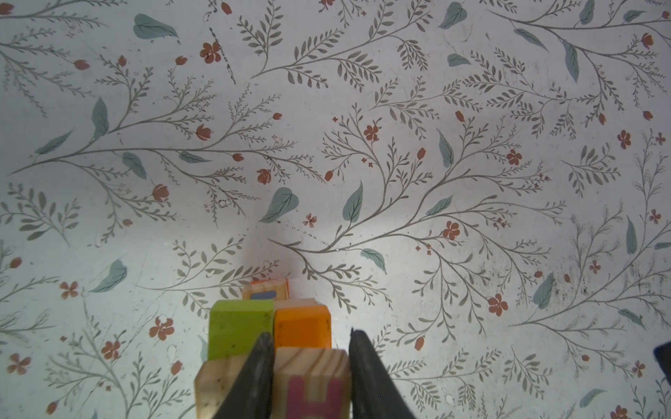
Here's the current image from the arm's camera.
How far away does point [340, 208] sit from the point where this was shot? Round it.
0.20 m

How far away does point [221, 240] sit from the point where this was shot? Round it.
0.18 m

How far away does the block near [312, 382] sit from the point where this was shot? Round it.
0.07 m

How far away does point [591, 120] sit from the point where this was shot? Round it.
0.26 m

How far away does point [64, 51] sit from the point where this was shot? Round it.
0.16 m

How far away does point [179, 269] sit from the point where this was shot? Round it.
0.17 m

